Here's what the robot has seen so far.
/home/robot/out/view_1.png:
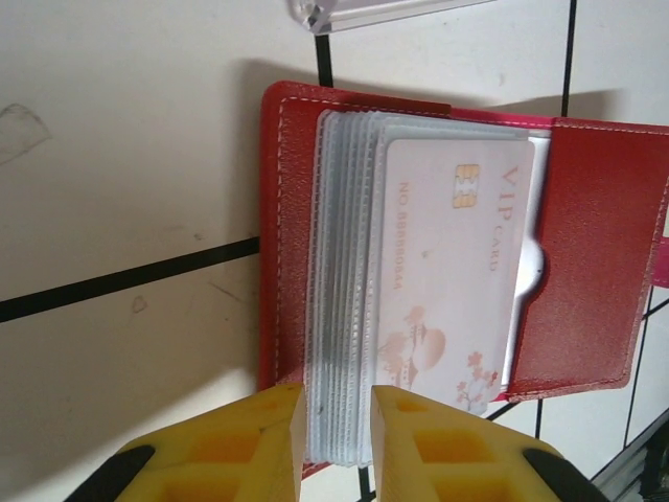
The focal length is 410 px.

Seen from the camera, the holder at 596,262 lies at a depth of 15.1 centimetres.
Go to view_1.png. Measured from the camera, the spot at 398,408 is 7.7 centimetres away.
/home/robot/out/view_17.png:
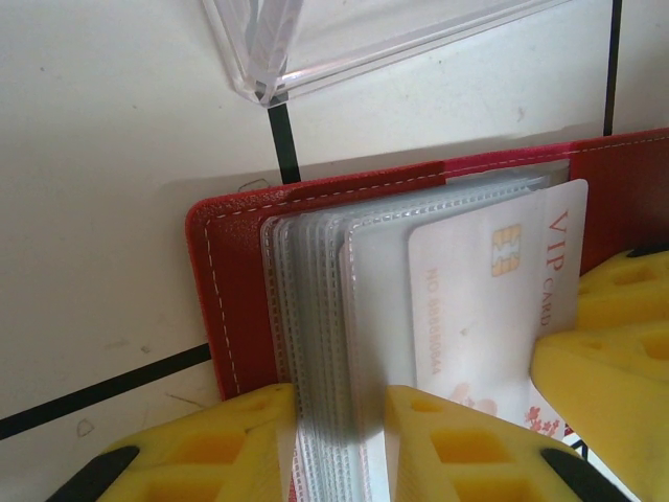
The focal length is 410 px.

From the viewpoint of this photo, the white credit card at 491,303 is 9.8 centimetres away.
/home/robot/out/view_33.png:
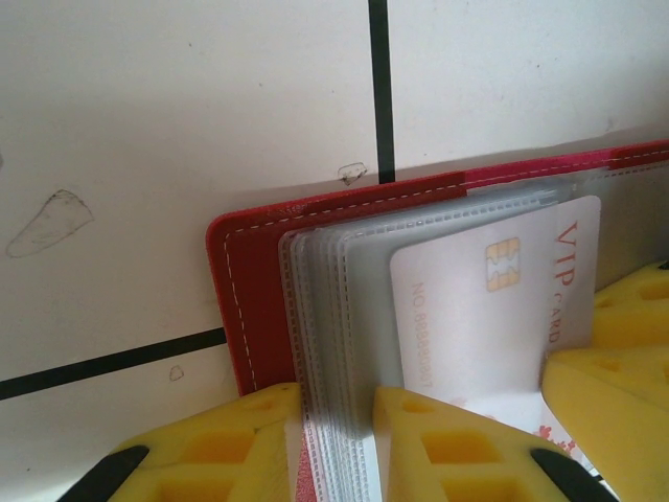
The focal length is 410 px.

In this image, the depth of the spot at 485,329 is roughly 9.5 centimetres.
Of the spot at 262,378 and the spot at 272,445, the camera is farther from the spot at 262,378.
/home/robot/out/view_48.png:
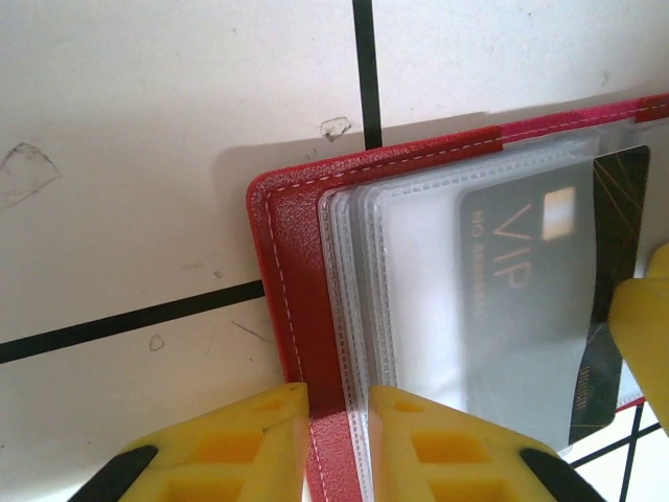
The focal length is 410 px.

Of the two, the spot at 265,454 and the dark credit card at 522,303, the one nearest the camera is the spot at 265,454.
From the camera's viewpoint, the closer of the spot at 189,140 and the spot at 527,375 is the spot at 189,140.
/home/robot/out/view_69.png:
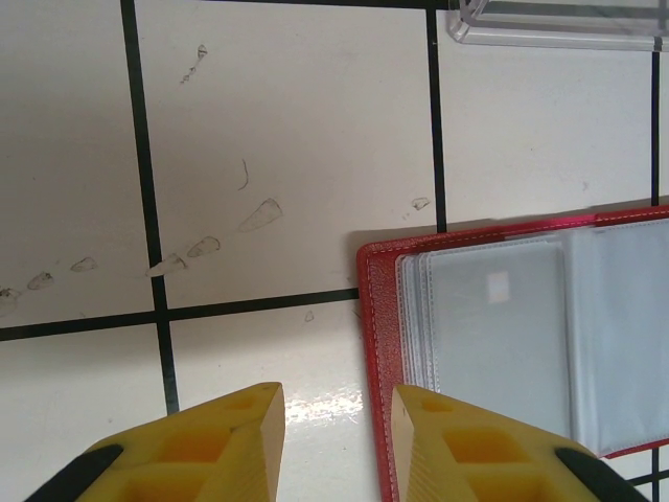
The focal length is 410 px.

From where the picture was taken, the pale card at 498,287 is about 15.0 centimetres away.
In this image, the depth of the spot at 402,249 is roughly 14.6 centimetres.
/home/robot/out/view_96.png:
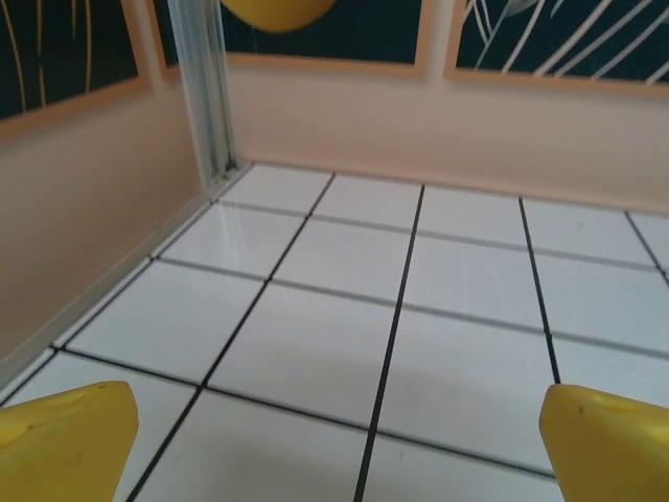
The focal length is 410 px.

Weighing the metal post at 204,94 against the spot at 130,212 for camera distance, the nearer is the spot at 130,212.
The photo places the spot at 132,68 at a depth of 38.5 centimetres.
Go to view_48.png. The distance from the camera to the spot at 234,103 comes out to 7.5 centimetres.
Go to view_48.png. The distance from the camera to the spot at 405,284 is 8.5 centimetres.
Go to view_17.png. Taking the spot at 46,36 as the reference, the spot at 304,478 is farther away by 3.5 centimetres.
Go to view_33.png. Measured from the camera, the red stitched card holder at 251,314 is 8.4 centimetres away.
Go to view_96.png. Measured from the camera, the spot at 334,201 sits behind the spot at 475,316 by 13.3 centimetres.
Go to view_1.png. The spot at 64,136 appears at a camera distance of 7.4 centimetres.
